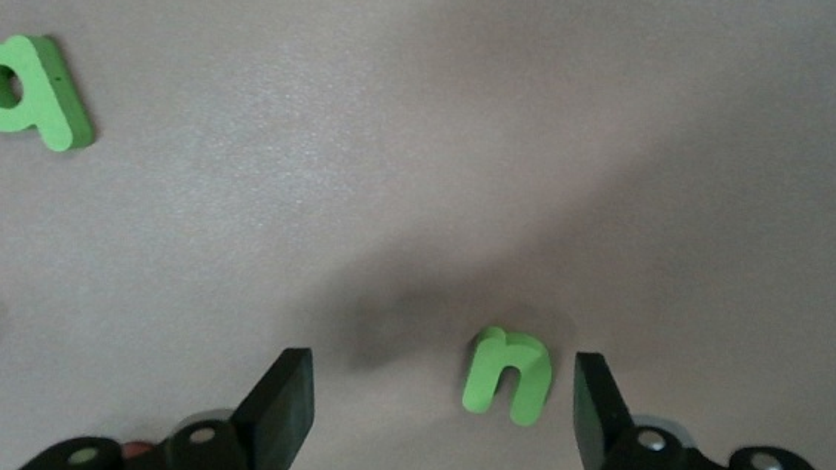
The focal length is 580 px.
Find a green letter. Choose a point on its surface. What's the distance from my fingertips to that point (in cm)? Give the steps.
Where the fingertips would meet: pixel (442, 389), depth ≈ 16.4 cm
Green letter: pixel (51, 107), depth ≈ 15.4 cm
Forward = object depth − fingertip depth = 15.4 − 16.4 = -1.0 cm
Right of the fingertips ≈ -10.6 cm
Down from the fingertips ≈ -8.0 cm
Total distance = √(forward² + right² + down²) = √((-1.0)² + (-10.6)² + (-8.0)²) = 13.3 cm
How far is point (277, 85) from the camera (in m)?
0.160
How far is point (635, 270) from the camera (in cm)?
16.7
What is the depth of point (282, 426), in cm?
13.2
